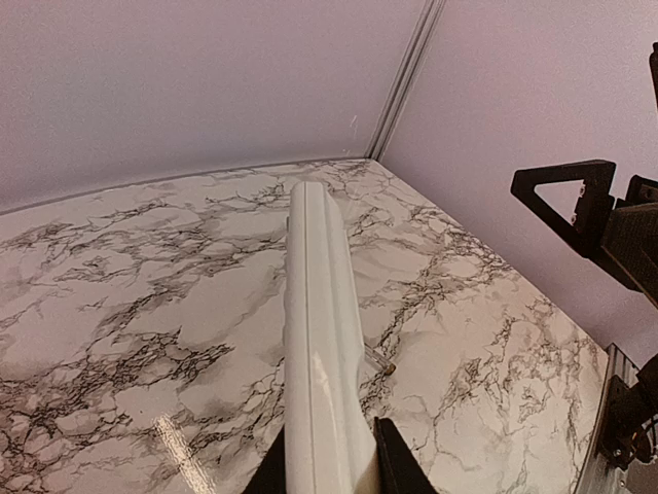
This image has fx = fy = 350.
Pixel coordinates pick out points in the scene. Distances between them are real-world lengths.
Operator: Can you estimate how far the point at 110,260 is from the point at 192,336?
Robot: 144 millimetres
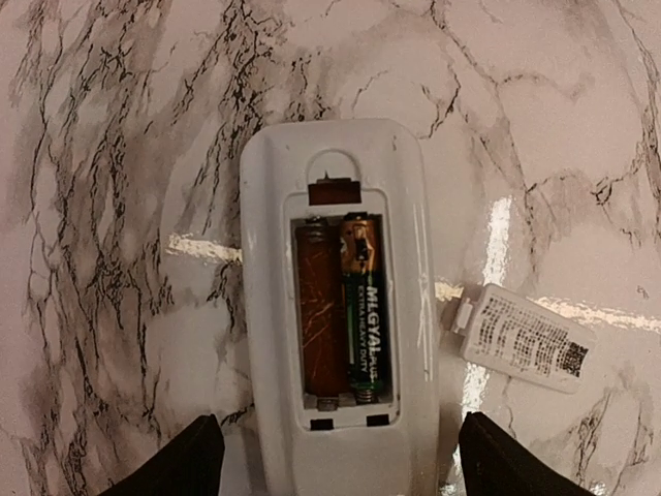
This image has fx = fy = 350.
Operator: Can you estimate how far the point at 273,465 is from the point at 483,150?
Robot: 114 millimetres
